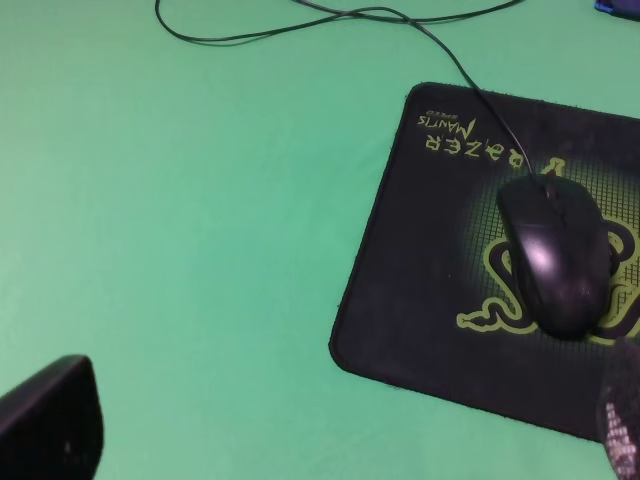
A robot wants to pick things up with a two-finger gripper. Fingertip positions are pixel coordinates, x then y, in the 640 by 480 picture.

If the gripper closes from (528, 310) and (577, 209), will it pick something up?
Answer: No

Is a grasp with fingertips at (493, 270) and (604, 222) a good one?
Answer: Yes

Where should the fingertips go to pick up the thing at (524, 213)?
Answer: [[491, 259], [613, 247]]

